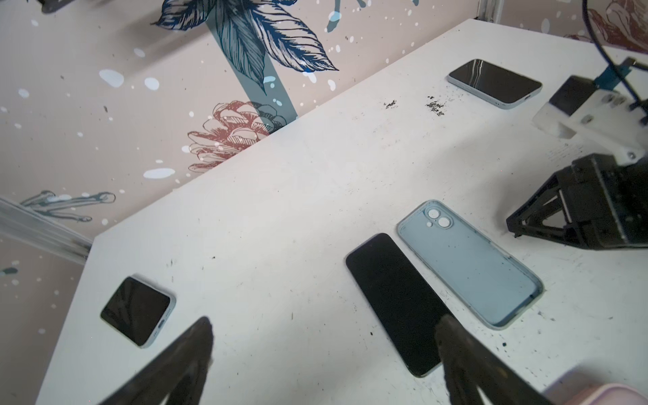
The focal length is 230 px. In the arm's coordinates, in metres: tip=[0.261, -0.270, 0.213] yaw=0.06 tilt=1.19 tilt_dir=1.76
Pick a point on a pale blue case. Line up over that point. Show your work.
Pale blue case: pixel (491, 281)
Spot straight below the gripper: (376, 375)
Gap right in the picture ≈ 0.142 m
Gap up in the picture ≈ 0.076 m
Picture right, in the arm's axes = (cos(yaw), sin(yaw)) = (cos(0.06), sin(0.06)) = (0.998, 0.060)
Picture up, in the arm's axes = (-sin(yaw), cos(yaw)) = (-0.060, 0.998)
Move = gap right × picture right + gap up × picture up = 0.142 × (0.998, 0.060) + 0.076 × (-0.060, 0.998) = (0.137, 0.084) m
Goal = tip + move = (0.261, -0.270) + (0.137, 0.084) = (0.398, -0.186) m
Distance to move = √(0.137² + 0.084²) = 0.161 m
Already lined up (within 0.02 m)? 0.161 ≥ 0.02, so no
